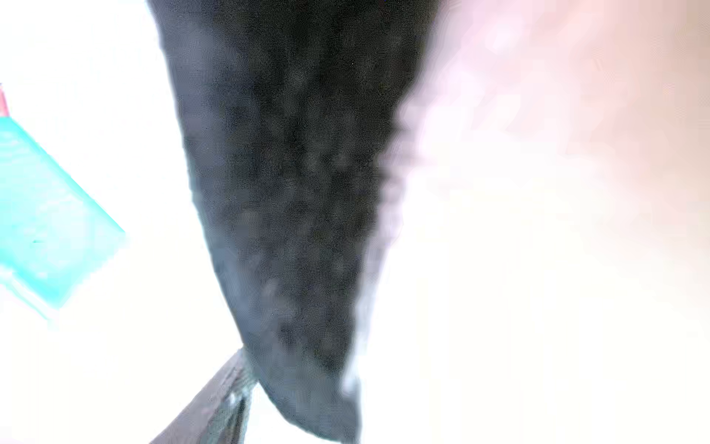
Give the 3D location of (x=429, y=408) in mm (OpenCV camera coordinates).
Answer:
(24, 52, 74)

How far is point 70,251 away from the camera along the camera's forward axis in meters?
0.284

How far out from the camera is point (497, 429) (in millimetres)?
192

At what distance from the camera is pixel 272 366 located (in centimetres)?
9.2

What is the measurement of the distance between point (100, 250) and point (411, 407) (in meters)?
0.385

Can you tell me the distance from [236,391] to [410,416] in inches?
5.13

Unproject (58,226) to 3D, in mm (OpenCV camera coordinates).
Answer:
(-334, 5, 285)

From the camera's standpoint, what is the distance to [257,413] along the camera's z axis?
8.4 cm

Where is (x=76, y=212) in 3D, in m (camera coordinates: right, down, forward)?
(-0.334, -0.010, 0.305)

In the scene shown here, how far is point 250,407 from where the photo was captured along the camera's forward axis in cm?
7.6

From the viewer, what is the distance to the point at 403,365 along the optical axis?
0.156 metres

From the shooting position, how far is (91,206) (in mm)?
321

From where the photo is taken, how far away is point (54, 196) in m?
0.297

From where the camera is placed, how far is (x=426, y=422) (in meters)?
0.081
